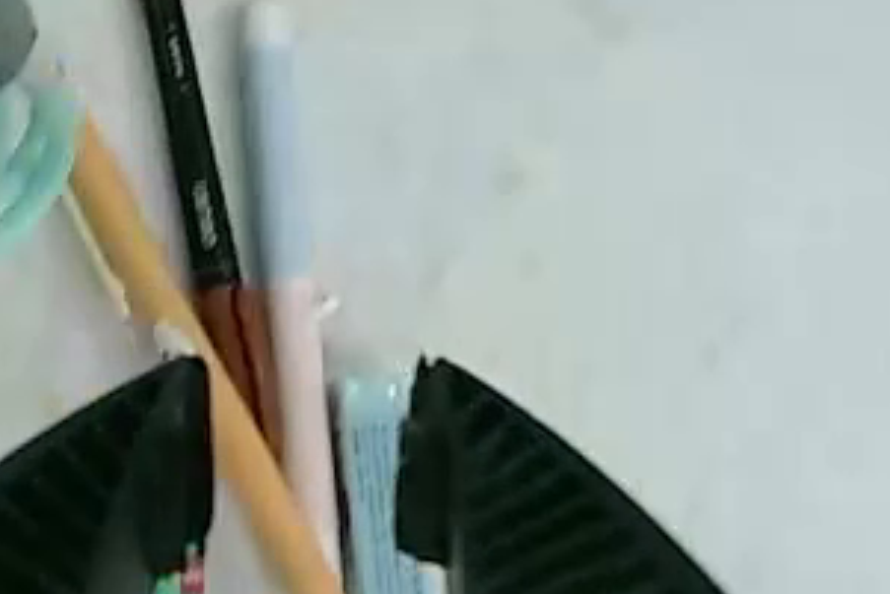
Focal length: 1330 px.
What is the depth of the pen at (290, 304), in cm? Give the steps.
Physical span: about 13.0 cm
Endpoints: (261, 0), (312, 527)
Apparent span = sqrt((312 - 261)^2 + (527 - 0)^2) = 529 px
Depth = focal length * physical span / apparent span = 1330 * 13.0 / 529 = 32.7 cm
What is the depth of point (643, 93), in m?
0.36
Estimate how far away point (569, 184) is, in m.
0.34
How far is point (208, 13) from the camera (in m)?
0.34
